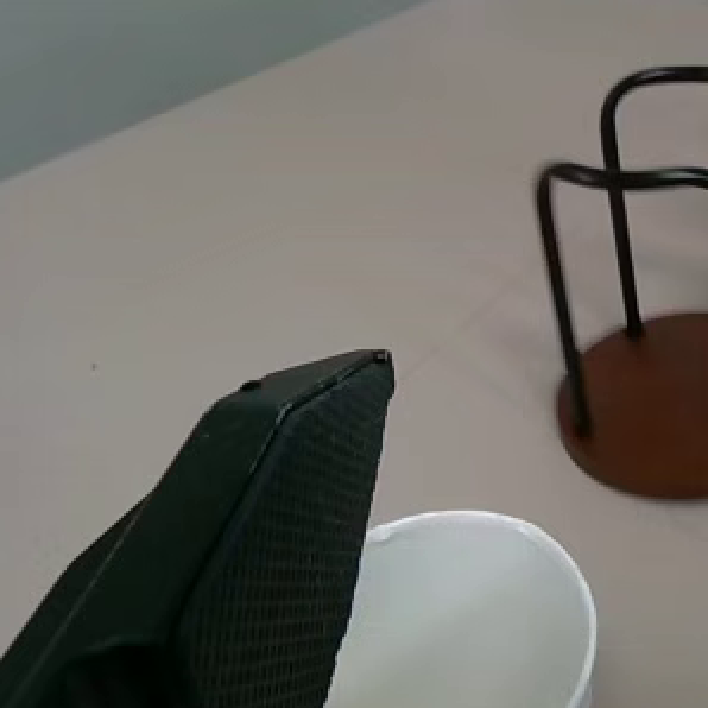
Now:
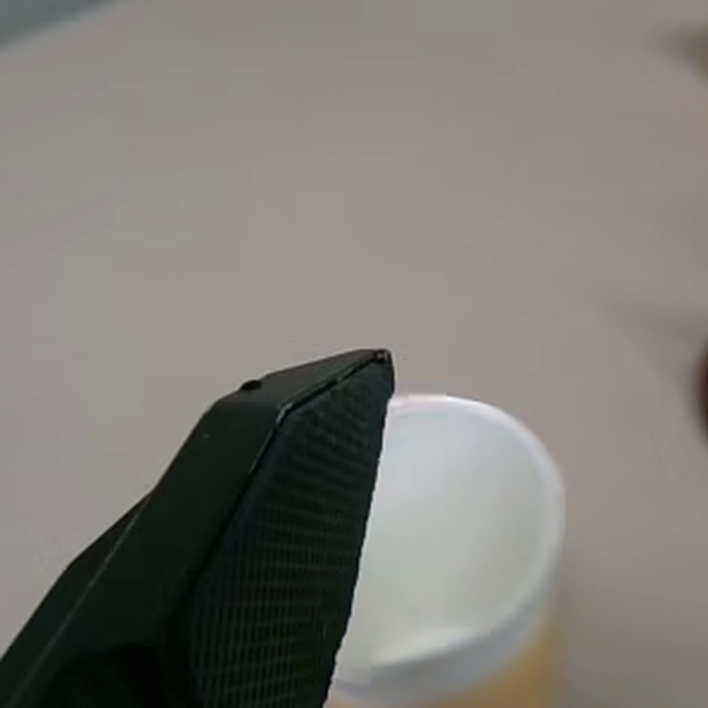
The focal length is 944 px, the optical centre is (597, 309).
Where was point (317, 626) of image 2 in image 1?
on the gripper
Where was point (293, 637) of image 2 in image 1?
on the gripper
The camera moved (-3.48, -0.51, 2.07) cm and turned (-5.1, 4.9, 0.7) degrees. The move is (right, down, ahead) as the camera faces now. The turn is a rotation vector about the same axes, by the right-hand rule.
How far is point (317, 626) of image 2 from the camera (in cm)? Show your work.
Same point in image 1: it moves with the camera, so can't triangulate
Estimated depth ≈ 8.1 cm
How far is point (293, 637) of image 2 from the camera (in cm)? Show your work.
Same point in image 1: it moves with the camera, so can't triangulate
Estimated depth ≈ 7.5 cm
